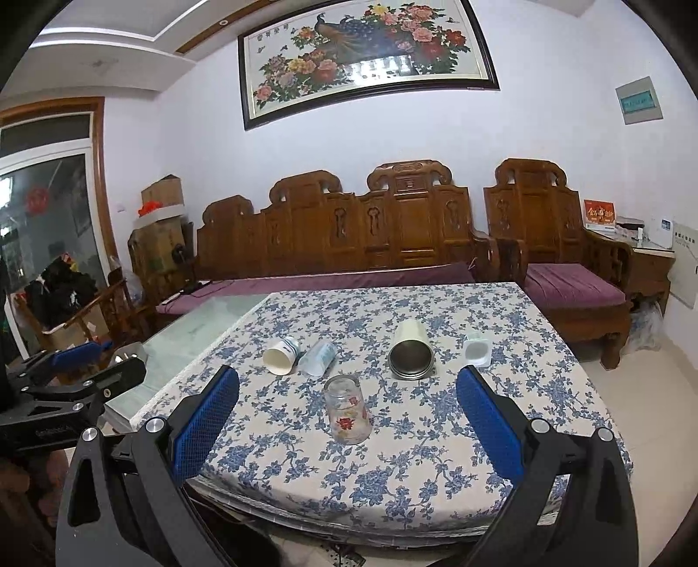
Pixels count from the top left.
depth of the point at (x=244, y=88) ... 1.53 metres
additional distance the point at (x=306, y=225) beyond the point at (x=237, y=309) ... 0.72 metres
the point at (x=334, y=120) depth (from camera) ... 1.51 metres
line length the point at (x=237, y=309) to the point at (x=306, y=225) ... 0.90 metres
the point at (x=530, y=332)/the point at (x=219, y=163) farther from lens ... The point at (x=219, y=163)
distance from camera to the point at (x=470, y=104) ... 1.24 metres
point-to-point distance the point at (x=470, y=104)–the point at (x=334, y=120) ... 0.90 metres
